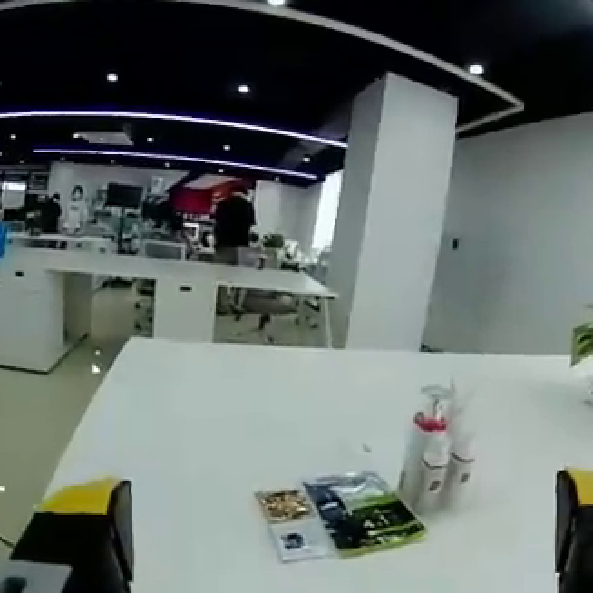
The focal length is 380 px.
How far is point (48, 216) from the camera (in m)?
3.887
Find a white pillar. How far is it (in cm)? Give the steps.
Position in the image: (387, 236)
Edge pixels: (340, 206), (444, 222)
Size in pixels = sqrt((444 - 340)**2 + (222 - 206)**2) = 105 px
True size ~ 86.3 cm
Depth = focal length * true size / size in pixels = 380 * 86.3 / 105 = 312.3 cm
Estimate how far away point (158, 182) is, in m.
5.152
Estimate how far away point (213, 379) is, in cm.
80.8
